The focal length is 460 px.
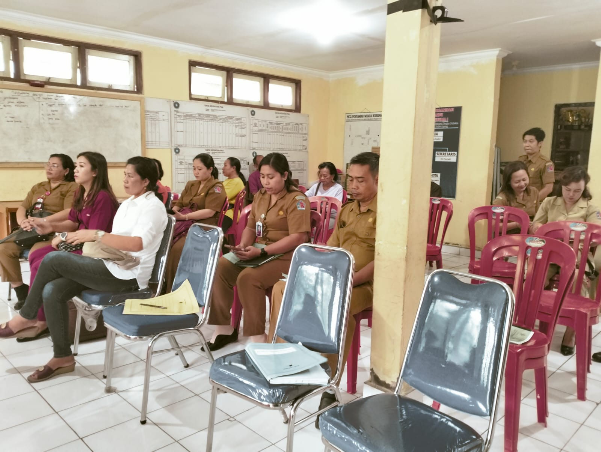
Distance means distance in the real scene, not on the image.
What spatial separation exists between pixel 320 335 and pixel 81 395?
4.52 feet

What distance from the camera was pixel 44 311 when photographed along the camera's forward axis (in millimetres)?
2498

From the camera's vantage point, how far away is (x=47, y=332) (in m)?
3.13

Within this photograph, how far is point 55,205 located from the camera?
3.72 m

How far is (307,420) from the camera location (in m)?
2.18

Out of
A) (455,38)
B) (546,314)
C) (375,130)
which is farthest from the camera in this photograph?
(375,130)

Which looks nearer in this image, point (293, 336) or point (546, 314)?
point (293, 336)

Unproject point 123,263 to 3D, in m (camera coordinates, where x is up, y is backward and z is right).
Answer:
(-0.20, -2.45, -0.94)

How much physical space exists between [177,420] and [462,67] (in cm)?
546

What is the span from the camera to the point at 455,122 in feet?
19.9

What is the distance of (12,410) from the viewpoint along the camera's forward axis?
2.21m

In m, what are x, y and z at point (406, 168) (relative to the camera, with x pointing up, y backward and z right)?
(0.25, -2.03, 0.47)

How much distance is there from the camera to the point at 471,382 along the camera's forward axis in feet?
4.74

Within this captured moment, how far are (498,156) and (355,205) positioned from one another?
15.2 ft

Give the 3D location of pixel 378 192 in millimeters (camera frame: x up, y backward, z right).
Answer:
(157, -2172, 370)

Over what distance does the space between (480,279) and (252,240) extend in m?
1.81

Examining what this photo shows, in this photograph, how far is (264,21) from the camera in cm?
457

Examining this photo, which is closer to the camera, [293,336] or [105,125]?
[293,336]

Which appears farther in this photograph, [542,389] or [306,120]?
[306,120]

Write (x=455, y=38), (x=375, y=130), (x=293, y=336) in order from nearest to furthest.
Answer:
1. (x=293, y=336)
2. (x=455, y=38)
3. (x=375, y=130)

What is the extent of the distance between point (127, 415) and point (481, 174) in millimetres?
5085

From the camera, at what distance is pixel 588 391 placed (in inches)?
98.6

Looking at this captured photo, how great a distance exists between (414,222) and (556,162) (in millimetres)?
5479
